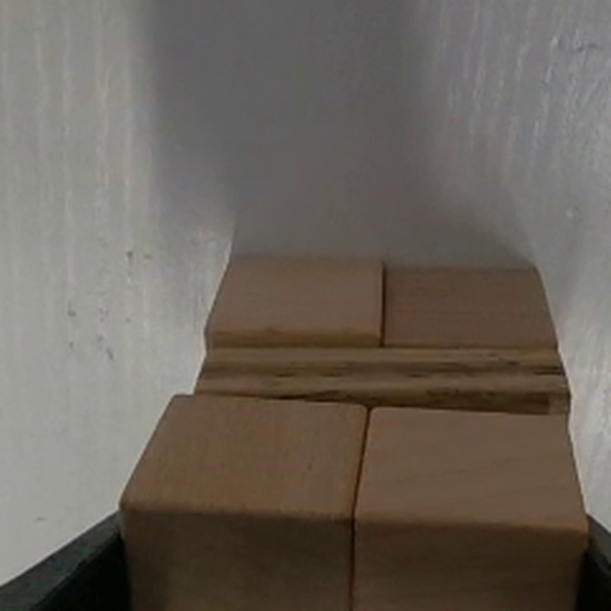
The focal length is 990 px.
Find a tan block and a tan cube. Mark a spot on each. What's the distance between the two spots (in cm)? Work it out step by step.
Tan block: at (242, 489), depth ≈ 13.3 cm
Tan cube: at (473, 521), depth ≈ 12.9 cm
Difference in the image plane ≈ 3.1 cm
Depth difference = 13.3 - 12.9 = 0.4 cm
Distance = √(difference in the image plane² + depth difference²) = √(3.1² + 0.4²) = 3.1 cm
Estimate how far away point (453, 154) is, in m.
0.18
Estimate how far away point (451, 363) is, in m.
0.16
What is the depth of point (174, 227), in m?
0.18
